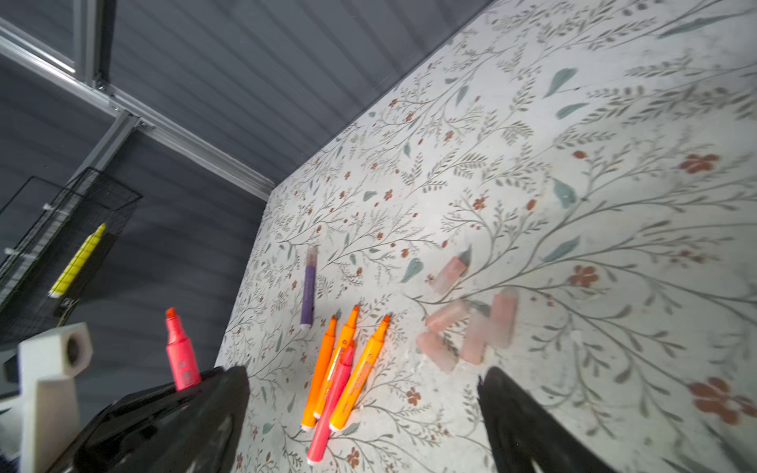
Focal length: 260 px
How far does the hand need to go straight ahead to be even with the purple pen at (308, 288)? Answer in centimeters. Answer in a sentence.
For the fingertips to be even with the purple pen at (308, 288), the arm must advance 28 centimetres.
Distance of the pink pen at (345, 363) from the lens? Answer in centimeters. Answer in a sentence.
In this image, the depth of the pink pen at (345, 363) is roughly 30 centimetres.
How do I get my jaws over to the yellow marker at (351, 393)? Need all three directions. Answer in centimeters. Answer in a sentence.
Getting the fingertips onto the yellow marker at (351, 393) requires moving 2 centimetres to the left, 17 centimetres down and 11 centimetres forward.
Would the gripper have to move left or right to meet the purple pen at (308, 288)? Answer in a sentence.
For alignment with the purple pen at (308, 288), the direction of travel is left.
